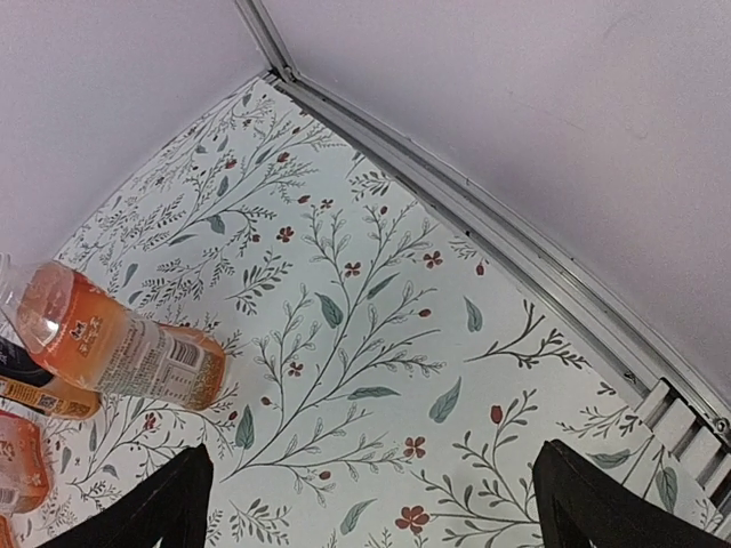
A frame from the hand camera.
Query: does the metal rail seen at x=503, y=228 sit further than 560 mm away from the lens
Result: No
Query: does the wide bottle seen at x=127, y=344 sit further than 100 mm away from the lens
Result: Yes
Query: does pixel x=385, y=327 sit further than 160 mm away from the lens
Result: Yes
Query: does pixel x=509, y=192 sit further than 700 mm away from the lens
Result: No
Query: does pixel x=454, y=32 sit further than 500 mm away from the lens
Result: No
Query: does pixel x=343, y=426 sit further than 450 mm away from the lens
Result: No
